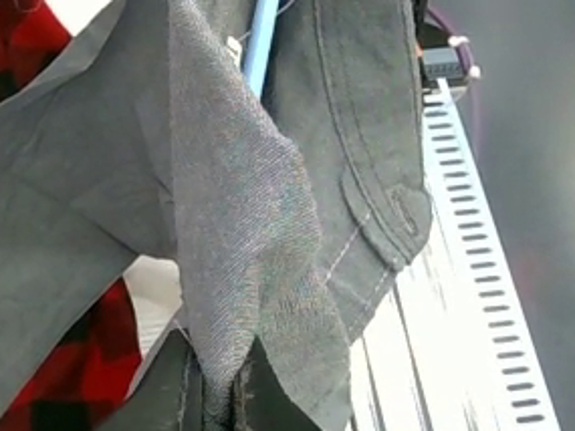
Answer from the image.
Is the spot at x=438, y=377 further back in the scene than the spot at x=237, y=264?
Yes.
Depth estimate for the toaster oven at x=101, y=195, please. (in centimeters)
No toaster oven in view, so I can't say.
So how far away from us is the grey shirt at x=239, y=190 in this picture? (in centimeters)
13.2 cm.
